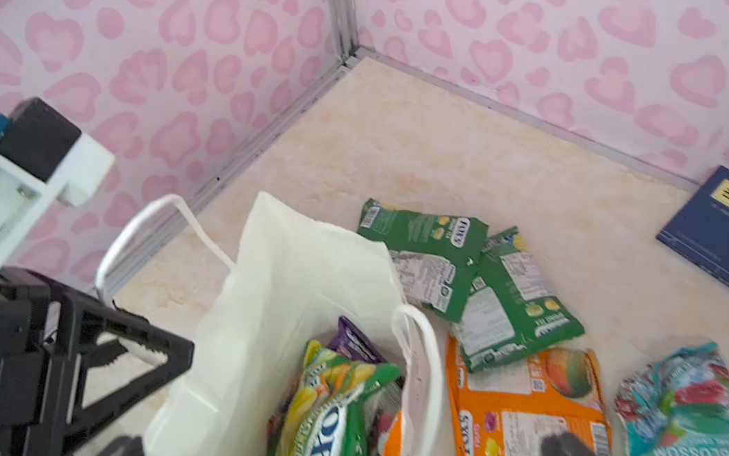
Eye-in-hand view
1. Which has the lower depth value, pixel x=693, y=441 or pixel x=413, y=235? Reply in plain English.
Closer: pixel x=693, y=441
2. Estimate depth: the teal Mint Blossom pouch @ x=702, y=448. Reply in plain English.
Approximately 0.443 m.
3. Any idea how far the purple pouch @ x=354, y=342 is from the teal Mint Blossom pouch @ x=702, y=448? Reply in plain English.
The distance is about 0.318 m.
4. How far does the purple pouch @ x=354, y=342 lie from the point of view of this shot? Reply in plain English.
Around 0.457 m.
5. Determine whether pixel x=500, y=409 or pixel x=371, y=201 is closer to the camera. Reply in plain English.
I'd say pixel x=500, y=409.
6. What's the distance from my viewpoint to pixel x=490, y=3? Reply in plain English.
I'd say 0.665 m.
